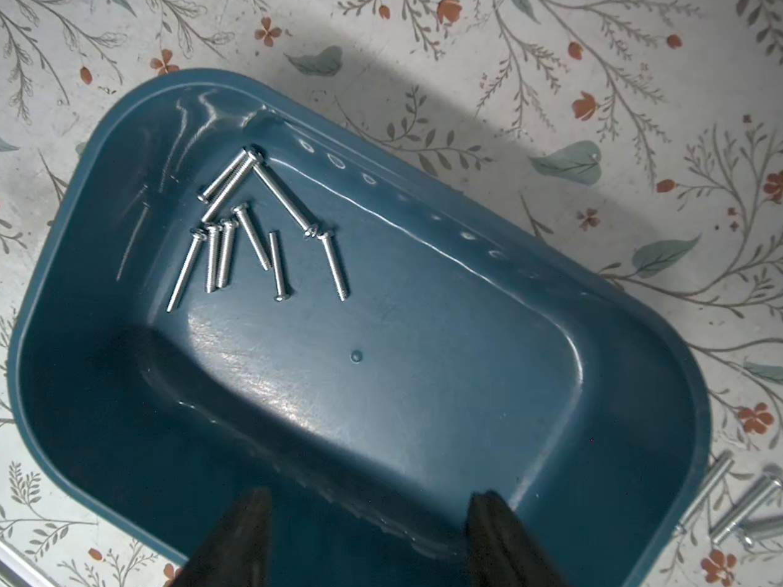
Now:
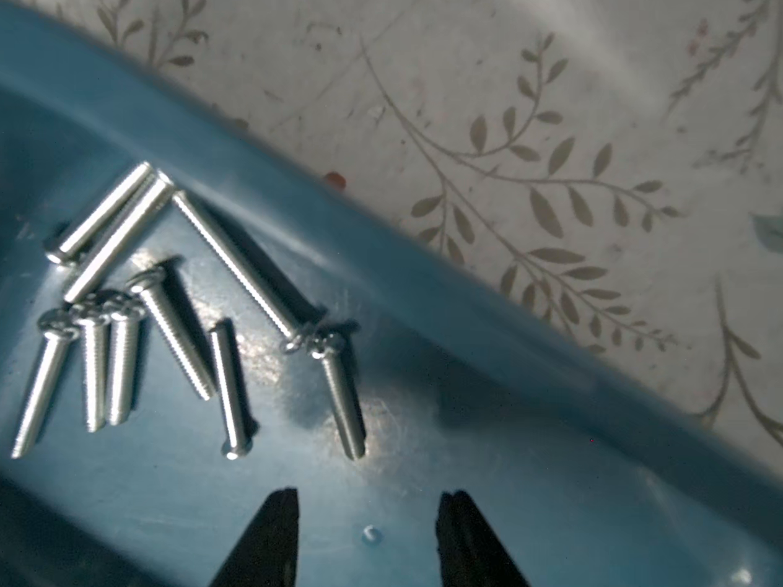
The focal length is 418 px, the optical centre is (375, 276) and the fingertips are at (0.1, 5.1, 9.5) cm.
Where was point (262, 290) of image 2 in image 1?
[293, 209]
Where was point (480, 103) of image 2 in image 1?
[390, 117]
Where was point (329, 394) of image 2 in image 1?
[327, 261]
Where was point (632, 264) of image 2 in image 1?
[474, 187]
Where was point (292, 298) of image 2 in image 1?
[307, 213]
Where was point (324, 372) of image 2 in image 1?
[324, 247]
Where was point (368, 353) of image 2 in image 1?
[345, 241]
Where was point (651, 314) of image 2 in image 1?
[491, 213]
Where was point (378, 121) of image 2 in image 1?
[345, 129]
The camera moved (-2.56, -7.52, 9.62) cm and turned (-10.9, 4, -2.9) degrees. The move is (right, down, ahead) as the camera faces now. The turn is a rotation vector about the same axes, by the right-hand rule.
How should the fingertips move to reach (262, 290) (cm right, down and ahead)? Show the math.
Match in image 1: (293, 209)
Lens distortion: small
With the camera's turn undone = (293, 209) rotated by (10.9, -4, 2.9) degrees = (263, 117)
Shift in y = 117 - 290 = -173 px
Pixels from centre = 117 - 276 = -159 px
Depth = (focal length * move down - pixels from centre * move ahead) / shift = (418 * (-7.52) - (-159) * 9.62) / (-173) = (-3143.36 - (-1529.58)) / (-173) = -1613.78 / (-173) = 9.3 cm
Right of the camera = (x - centre x) * depth / focal length = (262 - 375) * 9.3 / 418 = -2.5 cm
Down from the camera = (y - centre y) * depth / focal length = (290 - 276) * 9.3 / 418 = 0.3 cm
From the fingertips = (right, down, depth) - fingertips = (-2.5, 0.3, 9.3) - (0.1, 5.1, 9.5) = (-2.6, -4.8, -0.2) cm
Between the fingers? no
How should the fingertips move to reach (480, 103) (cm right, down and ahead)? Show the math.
Match in image 1: (390, 117)
Lens distortion: small
With the camera's turn undone = (390, 117) rotated by (10.9, -4, 2.9) degrees = (372, 18)
Shift in x = 372 - 480 = -108 px
Pixels from centre = 372 - 375 = -3 px
Depth = (focal length * move right - pixels from centre * move ahead) / shift = (418 * (-2.56) - (-3) * 9.62) / (-108) = (-1070.08 - (-28.86)) / (-108) = -1041.22 / (-108) = 9.6 cm
Right of the camera ≈ 2.4 cm
Down from the camera ≈ -3.7 cm
From the fingertips = (right, down, depth) - fingertips = (2.4, -3.7, 9.6) - (0.1, 5.1, 9.5) = (2.3, -8.8, 0.1) cm
Between the fingers? no
